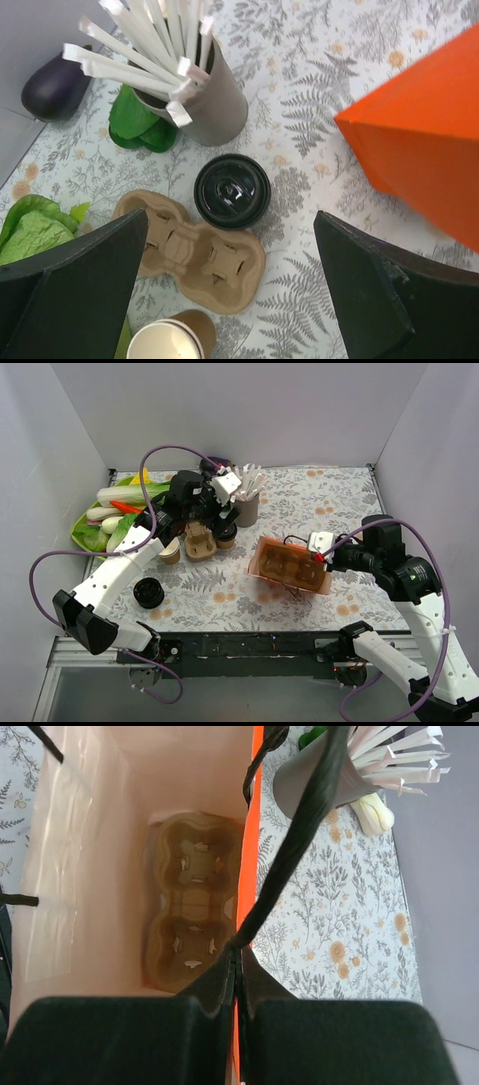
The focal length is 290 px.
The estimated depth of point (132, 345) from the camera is 13 inches.
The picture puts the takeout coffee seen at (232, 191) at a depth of 13 inches.
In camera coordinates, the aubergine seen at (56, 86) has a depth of 18 inches.
